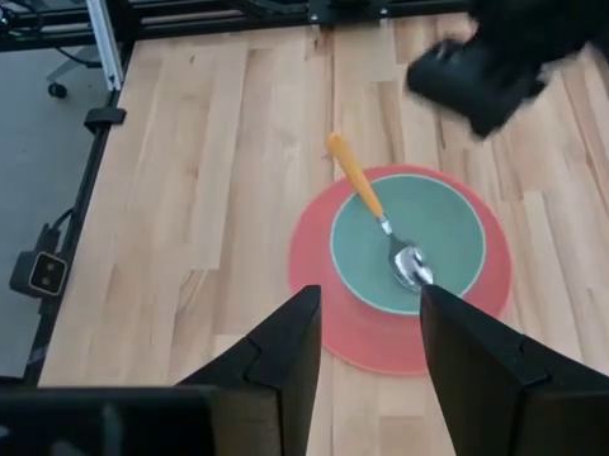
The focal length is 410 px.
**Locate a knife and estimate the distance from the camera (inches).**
This photo doesn't show any knife.

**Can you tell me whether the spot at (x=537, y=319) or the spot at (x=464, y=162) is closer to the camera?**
The spot at (x=537, y=319)

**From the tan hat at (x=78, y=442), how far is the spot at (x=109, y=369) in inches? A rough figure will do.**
This image doesn't seem to have a tan hat in it.

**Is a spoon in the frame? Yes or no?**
Yes

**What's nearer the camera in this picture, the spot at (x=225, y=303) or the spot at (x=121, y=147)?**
The spot at (x=225, y=303)

